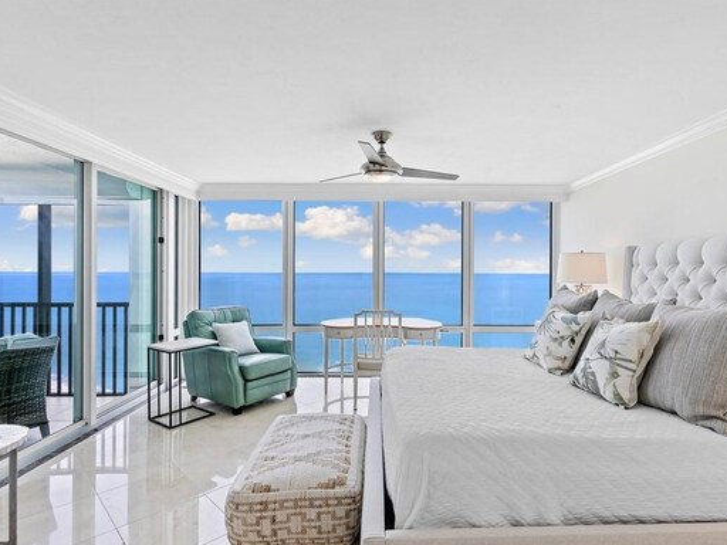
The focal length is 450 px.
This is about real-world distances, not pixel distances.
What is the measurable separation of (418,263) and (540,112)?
3091 mm

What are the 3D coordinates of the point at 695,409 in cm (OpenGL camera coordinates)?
(139, -57, -181)

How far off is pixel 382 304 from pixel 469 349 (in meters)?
2.36

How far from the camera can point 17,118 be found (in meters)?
2.80

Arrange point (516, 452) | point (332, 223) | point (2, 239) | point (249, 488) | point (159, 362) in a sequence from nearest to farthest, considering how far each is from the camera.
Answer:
point (516, 452)
point (249, 488)
point (2, 239)
point (159, 362)
point (332, 223)

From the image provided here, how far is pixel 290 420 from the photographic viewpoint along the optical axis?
2916 mm

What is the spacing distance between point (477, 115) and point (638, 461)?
2128 millimetres

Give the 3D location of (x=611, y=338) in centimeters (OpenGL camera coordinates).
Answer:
(127, -34, -224)

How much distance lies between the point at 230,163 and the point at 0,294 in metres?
2.10

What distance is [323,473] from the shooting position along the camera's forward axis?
2.17m

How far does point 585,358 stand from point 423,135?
6.20 ft

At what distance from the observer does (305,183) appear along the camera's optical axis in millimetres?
5307

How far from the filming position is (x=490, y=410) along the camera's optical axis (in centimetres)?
197

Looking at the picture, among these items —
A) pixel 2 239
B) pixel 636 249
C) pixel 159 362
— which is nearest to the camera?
pixel 2 239

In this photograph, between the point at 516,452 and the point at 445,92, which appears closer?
the point at 516,452

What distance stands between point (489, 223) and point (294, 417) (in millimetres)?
3700

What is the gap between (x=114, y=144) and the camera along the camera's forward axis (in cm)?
368

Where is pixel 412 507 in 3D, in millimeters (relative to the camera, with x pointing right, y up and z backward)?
(187, -889, -1688)

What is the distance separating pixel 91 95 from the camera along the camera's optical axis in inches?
103

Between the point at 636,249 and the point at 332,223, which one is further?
the point at 332,223

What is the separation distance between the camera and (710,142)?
9.39ft

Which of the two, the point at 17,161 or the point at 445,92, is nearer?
the point at 445,92

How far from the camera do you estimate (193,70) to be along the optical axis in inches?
88.6
